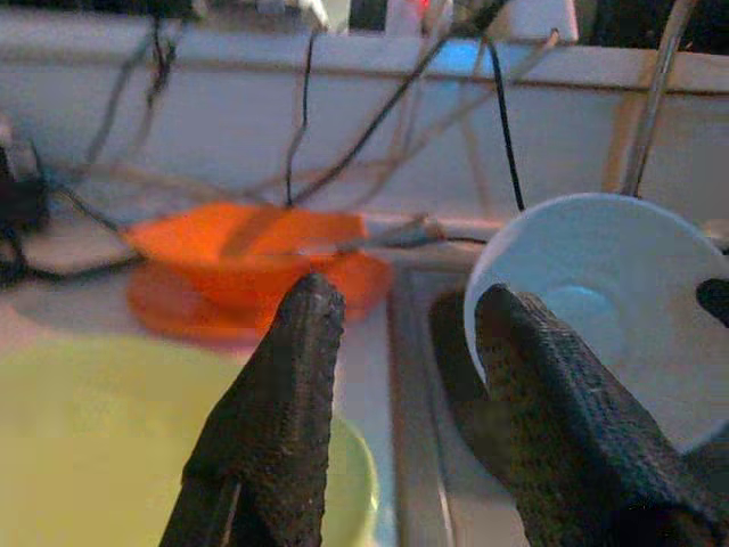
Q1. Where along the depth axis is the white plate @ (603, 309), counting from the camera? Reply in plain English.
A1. Roughly 33.2 centimeters from the viewpoint.

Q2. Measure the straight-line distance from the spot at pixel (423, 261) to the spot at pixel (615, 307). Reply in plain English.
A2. Close to 22.8 centimeters.

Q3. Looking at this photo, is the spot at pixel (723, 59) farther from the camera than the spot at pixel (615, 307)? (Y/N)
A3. Y.

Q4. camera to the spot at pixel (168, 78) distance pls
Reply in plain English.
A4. I'd estimate 51.3 centimeters.

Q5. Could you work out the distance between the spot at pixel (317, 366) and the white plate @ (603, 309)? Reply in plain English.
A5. It comes to 31.5 centimeters.

